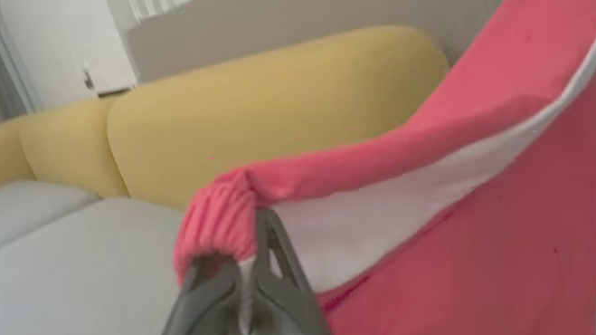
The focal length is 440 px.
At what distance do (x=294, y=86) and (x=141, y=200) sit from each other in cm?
88.3

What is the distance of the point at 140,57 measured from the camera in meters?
1.75

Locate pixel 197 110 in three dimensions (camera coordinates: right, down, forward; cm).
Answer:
(-24.8, -14.0, 107.7)

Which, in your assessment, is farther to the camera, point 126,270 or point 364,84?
point 126,270

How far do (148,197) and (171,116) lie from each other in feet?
1.32

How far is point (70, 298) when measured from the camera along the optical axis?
2.672ft

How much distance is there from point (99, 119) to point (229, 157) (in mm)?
779

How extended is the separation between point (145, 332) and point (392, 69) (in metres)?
0.59

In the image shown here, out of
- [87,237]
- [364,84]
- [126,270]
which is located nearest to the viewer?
[364,84]

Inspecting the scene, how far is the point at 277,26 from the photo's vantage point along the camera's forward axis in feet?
3.97

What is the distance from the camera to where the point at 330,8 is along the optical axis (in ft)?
3.55

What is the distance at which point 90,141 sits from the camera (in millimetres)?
1567

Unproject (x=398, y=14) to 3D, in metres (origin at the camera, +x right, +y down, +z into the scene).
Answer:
(0.209, -0.323, 0.982)

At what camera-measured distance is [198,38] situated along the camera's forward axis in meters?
1.45

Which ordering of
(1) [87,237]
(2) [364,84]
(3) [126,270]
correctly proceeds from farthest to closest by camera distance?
(1) [87,237]
(3) [126,270]
(2) [364,84]

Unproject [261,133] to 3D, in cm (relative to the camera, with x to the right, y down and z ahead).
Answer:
(-7.7, -7.1, 92.5)

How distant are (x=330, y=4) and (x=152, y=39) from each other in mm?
849

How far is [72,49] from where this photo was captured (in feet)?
6.87

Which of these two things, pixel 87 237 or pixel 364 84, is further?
pixel 87 237

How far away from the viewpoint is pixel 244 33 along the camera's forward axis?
1.30m

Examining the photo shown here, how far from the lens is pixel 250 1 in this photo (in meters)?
1.24

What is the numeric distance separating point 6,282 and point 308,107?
84.7 cm

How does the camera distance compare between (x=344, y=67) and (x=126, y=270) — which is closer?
(x=344, y=67)
